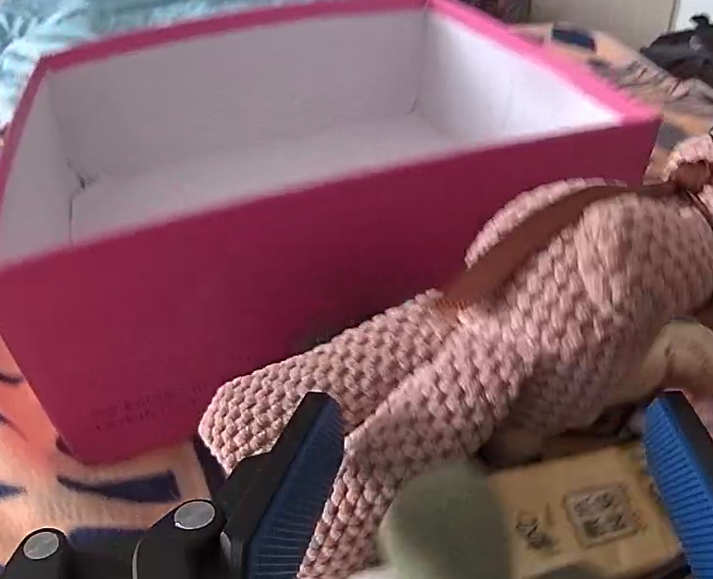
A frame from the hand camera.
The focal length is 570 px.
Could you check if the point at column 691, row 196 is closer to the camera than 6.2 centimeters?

nope

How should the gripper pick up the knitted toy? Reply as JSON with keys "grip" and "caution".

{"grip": "close gently around a thick part of the soft body", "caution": "avoid snagging the knit or pulling on the ribbon"}

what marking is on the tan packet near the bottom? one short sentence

It has a dark, square QR-style code printed on it.

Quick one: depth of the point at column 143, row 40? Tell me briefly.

Around 34 centimeters.

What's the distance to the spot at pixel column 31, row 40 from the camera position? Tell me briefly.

Roughly 110 centimeters from the viewpoint.

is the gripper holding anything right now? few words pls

Nothing, the jaws are open.

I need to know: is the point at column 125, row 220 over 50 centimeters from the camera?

nope

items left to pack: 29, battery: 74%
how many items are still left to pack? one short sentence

There are 29 items left to pack.

